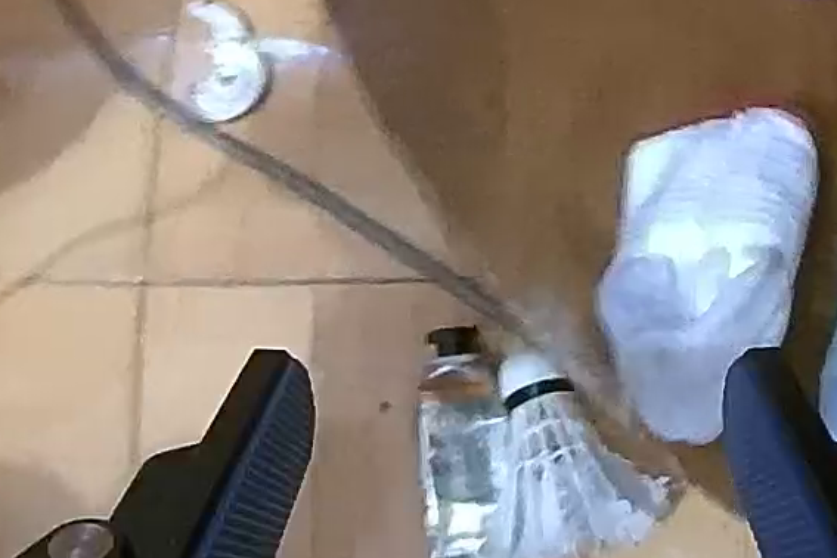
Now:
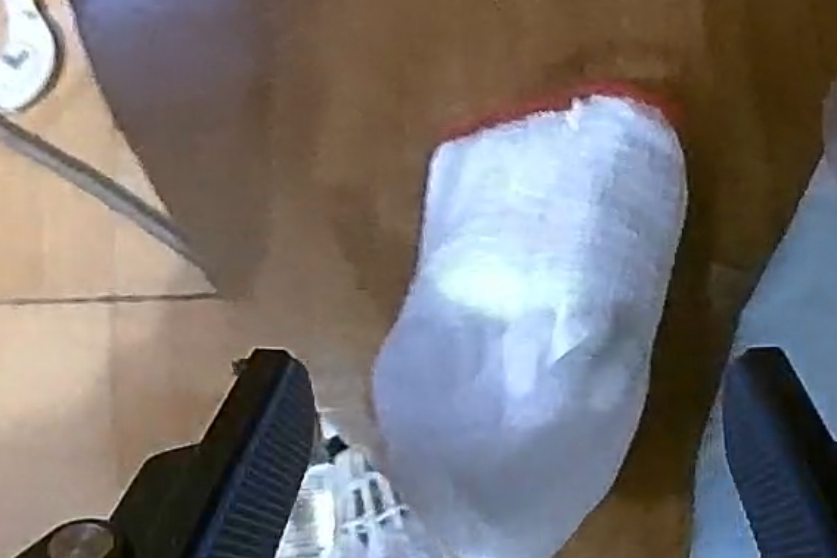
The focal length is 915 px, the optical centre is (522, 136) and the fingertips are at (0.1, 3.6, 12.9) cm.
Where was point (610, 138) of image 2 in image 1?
[764, 135]
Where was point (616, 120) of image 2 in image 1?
[767, 123]
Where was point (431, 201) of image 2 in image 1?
[630, 182]
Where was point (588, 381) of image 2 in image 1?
[751, 311]
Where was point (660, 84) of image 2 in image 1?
[796, 100]
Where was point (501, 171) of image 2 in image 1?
[683, 159]
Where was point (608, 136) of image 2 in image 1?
[762, 134]
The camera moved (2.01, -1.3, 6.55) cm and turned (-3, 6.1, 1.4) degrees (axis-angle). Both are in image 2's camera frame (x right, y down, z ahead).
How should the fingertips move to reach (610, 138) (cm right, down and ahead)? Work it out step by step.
Same point in image 1: (764, 135)
Lens distortion: small
With the camera's turn undone = (764, 135) rotated by (3, -6.1, -1.4) degrees = (662, 83)
Parallax in y = 83 - 138 = -55 px
Pixels from centre = 83 - 136 = -53 px
Depth = (focal length * move down - pixels from centre * move ahead) / parallax = (915 * (-1.3) - (-53) * 6.55) / (-55) = (-1189.5 - (-347.15)) / (-55) = -842.35 / (-55) = 15.3 cm
Right of the camera = (x - centre x) * depth / focal length = (610 - 522) * 15.3 / 915 = 1.5 cm
Down from the camera = (y - centre y) * depth / focal length = (138 - 136) * 15.3 / 915 = 0.0 cm
From the fingertips = (right, down, depth) - fingertips = (1.5, 0.0, 15.3) - (0.1, 3.6, 12.9) = (1.4, -3.6, 2.4) cm
Is that point where the fingertips would close? no
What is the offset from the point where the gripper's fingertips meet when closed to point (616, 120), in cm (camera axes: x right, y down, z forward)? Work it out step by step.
Same point in image 1: (767, 123)
Lens distortion: too large to triangulate
Depth by eye ~ 16.2 cm
Right of the camera = (x - centre x) * depth / focal length = (616 - 522) * 16.2 / 915 = 1.7 cm
Down from the camera = (y - centre y) * depth / focal length = (120 - 136) * 16.2 / 915 = -0.3 cm
From the fingertips = (right, down, depth) - fingertips = (1.7, -0.3, 16.2) - (0.1, 3.6, 12.9) = (1.6, -3.9, 3.3) cm
Is that point where the fingertips would close? no
